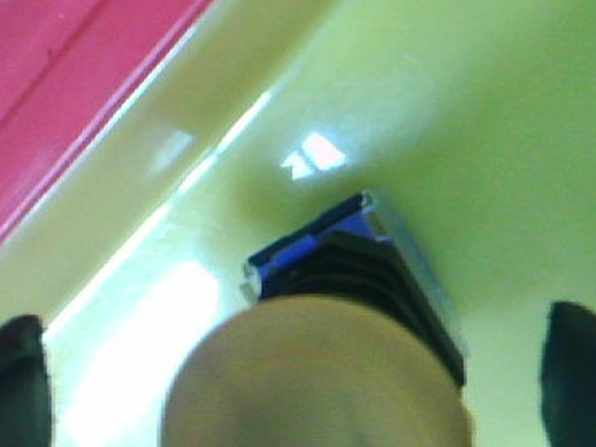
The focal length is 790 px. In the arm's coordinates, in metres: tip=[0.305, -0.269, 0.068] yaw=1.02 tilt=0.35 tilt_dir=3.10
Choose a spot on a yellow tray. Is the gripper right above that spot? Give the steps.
Yellow tray: at (528, 20)
Where the gripper would land: (312, 372)
Offset right in the image ≈ 0.036 m
Offset up in the image ≈ 0.055 m
Image right, in the arm's axes = (cos(yaw), sin(yaw)) = (cos(1.02), sin(1.02)) = (0.523, 0.852)
Image up, in the arm's axes = (-sin(yaw), cos(yaw)) = (-0.852, 0.523)
Move = offset right * image right + offset up * image up = 0.036 * (0.523, 0.852) + 0.055 * (-0.852, 0.523) = (-0.028, 0.059) m
New position = tip + move = (0.305, -0.269) + (-0.028, 0.059) = (0.277, -0.210) m
Distance to move = sqrt((-0.028)^2 + 0.059^2) = 0.065 m
Lined up (within 0.02 m)? 0.065 >= 0.02, so no
